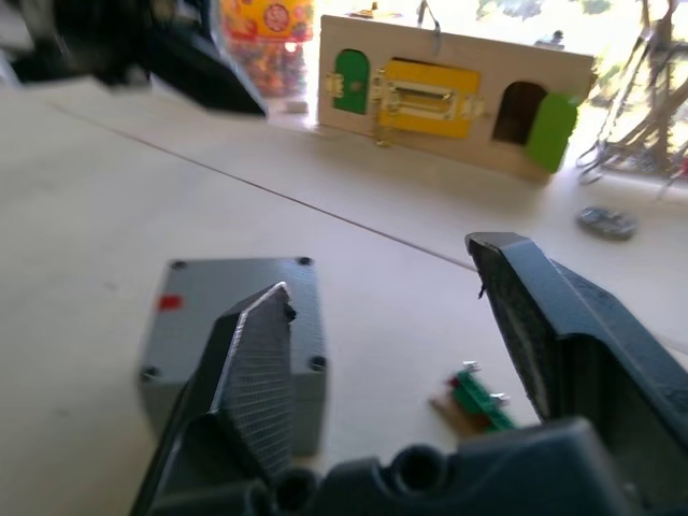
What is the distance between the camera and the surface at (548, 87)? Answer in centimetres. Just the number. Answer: 38.3
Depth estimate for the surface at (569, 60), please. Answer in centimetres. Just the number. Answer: 37.1
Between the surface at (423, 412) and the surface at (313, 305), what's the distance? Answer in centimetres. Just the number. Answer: 8.4
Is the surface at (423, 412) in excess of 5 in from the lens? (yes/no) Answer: yes
